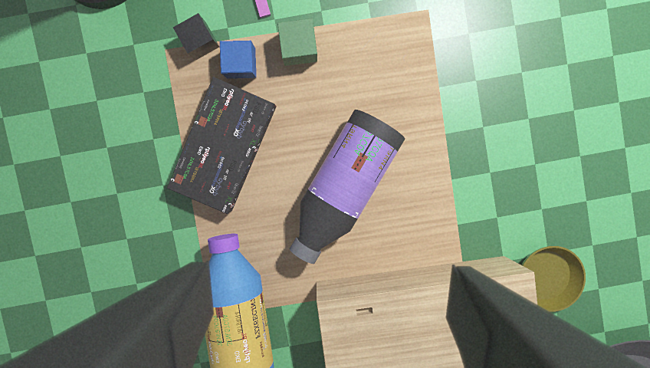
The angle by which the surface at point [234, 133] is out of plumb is 90 deg.
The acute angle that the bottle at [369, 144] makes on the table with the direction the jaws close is 60 deg.
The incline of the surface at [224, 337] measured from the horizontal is 9 deg.
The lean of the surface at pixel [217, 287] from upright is 58 deg.
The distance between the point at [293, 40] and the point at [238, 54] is 57 millimetres.
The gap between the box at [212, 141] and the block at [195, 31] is 30 millimetres.
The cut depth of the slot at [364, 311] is 6 millimetres.
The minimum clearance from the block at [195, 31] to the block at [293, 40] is 65 millimetres.
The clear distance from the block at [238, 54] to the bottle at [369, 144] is 106 millimetres.
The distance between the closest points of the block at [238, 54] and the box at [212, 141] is 6 millimetres.
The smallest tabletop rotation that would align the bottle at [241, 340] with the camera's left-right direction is 82 deg.
